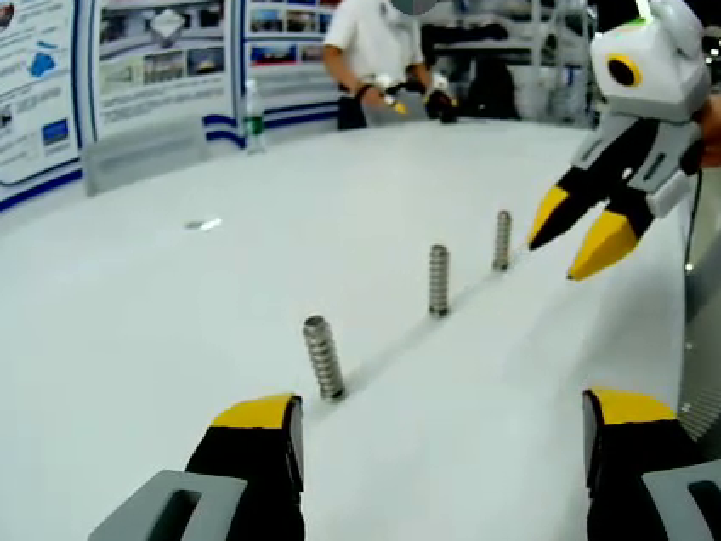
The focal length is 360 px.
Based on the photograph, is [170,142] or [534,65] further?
[534,65]

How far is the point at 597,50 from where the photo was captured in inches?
6.43

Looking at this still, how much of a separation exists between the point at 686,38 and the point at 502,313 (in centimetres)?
24.7

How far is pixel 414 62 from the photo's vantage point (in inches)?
59.64

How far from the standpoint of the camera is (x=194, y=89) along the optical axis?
1877mm

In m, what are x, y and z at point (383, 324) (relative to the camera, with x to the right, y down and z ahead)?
(0.017, 0.042, 0.281)

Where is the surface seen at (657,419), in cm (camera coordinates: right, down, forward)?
(7.7, 4.5, 6.8)

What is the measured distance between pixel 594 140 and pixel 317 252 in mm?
300

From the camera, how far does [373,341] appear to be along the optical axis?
0.27 meters

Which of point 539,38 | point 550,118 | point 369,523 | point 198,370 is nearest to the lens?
point 369,523

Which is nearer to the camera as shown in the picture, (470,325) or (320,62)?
(470,325)

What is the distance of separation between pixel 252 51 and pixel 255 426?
99.87 inches

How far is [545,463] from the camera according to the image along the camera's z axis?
153 millimetres

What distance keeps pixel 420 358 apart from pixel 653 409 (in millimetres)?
176

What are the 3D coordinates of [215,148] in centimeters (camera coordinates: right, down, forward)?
(-98.8, -75.3, 214.7)

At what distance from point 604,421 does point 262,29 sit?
103.46 inches

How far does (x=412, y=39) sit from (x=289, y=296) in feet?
5.27

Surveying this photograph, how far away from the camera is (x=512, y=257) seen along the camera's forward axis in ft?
1.16

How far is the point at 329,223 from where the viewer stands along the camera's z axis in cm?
47.9

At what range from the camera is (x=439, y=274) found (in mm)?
264

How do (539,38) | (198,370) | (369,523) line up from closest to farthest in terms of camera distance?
(369,523) → (198,370) → (539,38)

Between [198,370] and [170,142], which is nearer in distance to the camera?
[198,370]

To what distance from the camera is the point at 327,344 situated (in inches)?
7.74
